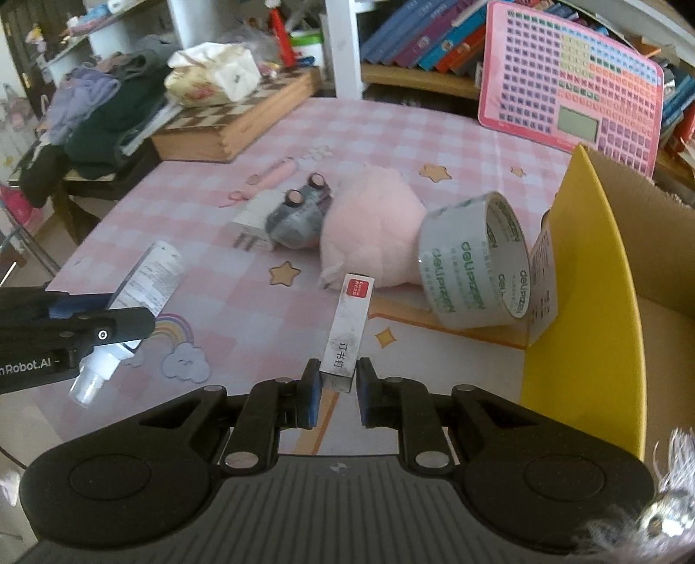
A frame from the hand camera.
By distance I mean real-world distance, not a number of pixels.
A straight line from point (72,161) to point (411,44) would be 627 mm long.
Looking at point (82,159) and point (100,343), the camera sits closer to point (100,343).
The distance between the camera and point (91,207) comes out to 520 mm.
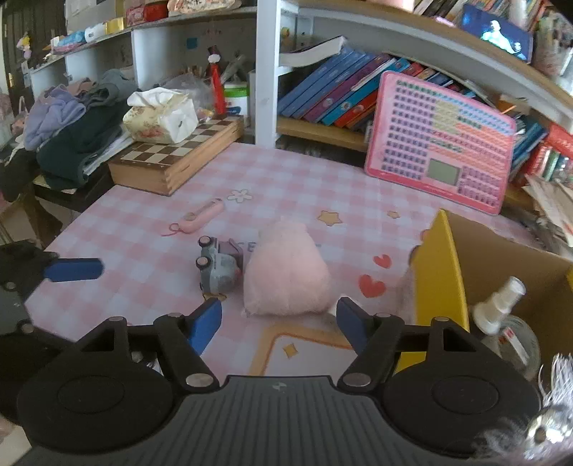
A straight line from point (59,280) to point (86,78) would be 774 mm long.
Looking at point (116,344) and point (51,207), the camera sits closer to point (116,344).
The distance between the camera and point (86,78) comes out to 543 mm.
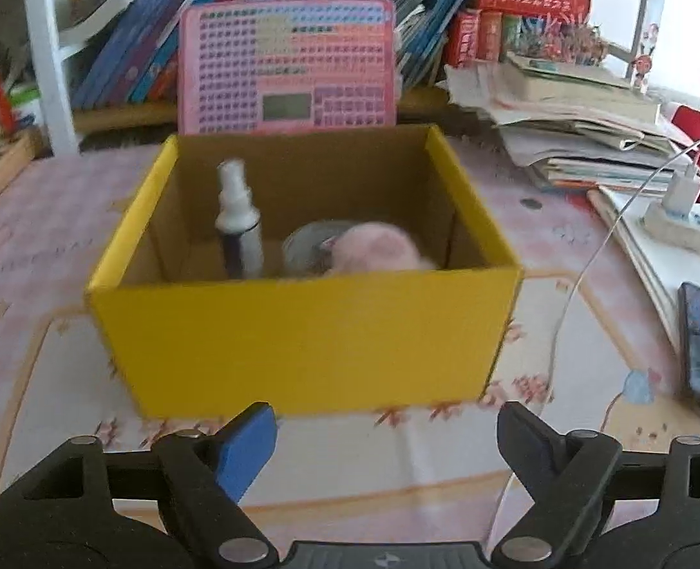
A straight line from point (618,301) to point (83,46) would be 851 mm long.
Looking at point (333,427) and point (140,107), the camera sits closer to point (333,427).
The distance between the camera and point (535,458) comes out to 99 mm.
